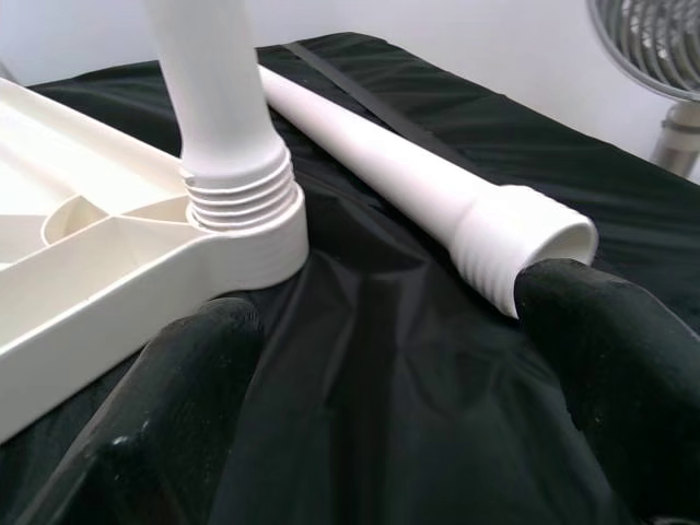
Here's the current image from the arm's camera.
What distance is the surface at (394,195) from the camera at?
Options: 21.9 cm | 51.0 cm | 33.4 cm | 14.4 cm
21.9 cm
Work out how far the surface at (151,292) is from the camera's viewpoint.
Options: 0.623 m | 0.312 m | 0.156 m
0.156 m
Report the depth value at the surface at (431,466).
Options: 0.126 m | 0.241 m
0.126 m
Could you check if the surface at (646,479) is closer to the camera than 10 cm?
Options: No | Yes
Yes
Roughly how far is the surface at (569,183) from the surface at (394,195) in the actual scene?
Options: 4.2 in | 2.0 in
4.2 in
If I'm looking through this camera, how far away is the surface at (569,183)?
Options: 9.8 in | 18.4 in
9.8 in
